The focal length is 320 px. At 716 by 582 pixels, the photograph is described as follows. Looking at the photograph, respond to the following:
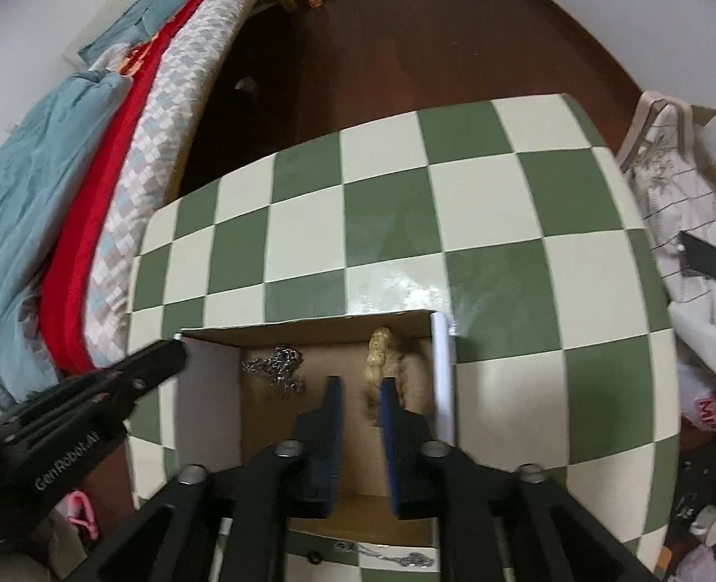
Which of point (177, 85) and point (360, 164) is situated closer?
point (360, 164)

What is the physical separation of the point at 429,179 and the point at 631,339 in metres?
0.194

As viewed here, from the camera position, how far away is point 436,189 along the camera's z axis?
0.232 meters

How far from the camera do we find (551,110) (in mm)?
216

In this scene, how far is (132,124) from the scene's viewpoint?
1.509ft

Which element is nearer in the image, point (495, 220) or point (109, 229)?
point (495, 220)

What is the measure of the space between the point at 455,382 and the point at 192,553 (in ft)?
0.591

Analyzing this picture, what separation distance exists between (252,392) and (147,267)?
0.774ft

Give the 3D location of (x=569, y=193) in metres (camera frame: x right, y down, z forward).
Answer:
(0.159, -0.076, 0.195)

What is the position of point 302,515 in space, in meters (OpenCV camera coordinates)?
(-0.014, 0.055, 0.064)

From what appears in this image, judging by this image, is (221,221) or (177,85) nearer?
(221,221)

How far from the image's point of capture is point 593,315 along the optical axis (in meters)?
0.170

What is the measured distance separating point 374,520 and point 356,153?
0.280m

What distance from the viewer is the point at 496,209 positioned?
212 millimetres

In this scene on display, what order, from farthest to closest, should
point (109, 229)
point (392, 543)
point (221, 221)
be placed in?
point (109, 229)
point (221, 221)
point (392, 543)

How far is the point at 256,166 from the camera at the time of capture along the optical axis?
30.9cm

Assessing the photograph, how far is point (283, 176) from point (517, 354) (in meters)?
0.254

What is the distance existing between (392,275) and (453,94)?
0.820 m

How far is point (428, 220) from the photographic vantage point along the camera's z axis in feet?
0.749

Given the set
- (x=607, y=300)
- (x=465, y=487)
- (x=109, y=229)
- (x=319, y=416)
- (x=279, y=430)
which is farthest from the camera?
(x=109, y=229)

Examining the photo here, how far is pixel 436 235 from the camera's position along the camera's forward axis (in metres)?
0.223

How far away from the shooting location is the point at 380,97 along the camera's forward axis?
0.851 m

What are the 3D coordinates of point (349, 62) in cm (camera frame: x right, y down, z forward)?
(-3.1, -84.1, 95.5)
